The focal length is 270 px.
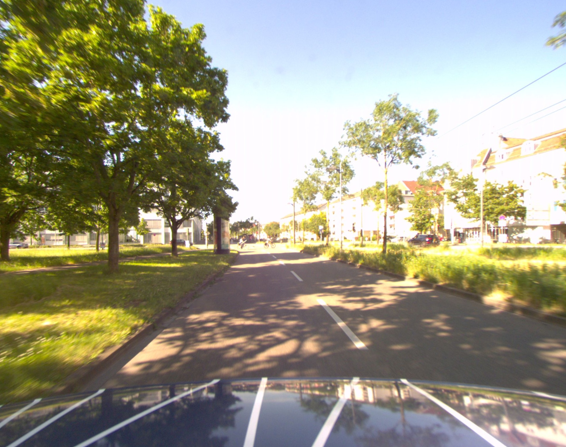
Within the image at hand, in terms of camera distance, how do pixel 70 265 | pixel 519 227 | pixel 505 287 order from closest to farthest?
pixel 505 287, pixel 70 265, pixel 519 227

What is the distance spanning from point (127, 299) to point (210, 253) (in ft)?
65.0

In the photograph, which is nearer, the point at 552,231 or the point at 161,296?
the point at 161,296

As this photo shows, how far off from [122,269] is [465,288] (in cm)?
1351

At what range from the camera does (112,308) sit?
5.70 metres

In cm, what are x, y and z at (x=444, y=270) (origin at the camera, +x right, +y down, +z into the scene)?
(440, 130, 770)

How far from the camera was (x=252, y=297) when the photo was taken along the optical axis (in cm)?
762

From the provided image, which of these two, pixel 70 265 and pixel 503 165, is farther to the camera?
pixel 503 165

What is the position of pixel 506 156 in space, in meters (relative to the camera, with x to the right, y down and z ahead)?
(37.44, -11.20, 49.59)

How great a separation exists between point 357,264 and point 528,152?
1948 inches

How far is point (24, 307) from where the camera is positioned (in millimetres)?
5331

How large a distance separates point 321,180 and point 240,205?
7.68 m

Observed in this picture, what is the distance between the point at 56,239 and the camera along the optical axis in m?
59.0

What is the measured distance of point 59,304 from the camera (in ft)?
19.2

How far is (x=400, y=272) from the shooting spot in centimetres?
981

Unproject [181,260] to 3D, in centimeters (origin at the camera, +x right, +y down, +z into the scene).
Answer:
(-702, 256, 1791)

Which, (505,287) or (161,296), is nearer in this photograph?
(505,287)

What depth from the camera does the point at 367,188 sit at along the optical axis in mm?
36060

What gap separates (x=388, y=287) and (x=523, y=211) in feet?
127

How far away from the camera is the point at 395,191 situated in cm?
3290

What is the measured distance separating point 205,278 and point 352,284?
5.52 m

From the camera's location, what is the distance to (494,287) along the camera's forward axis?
20.3 feet

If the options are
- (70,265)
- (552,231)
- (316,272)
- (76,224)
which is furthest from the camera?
(552,231)
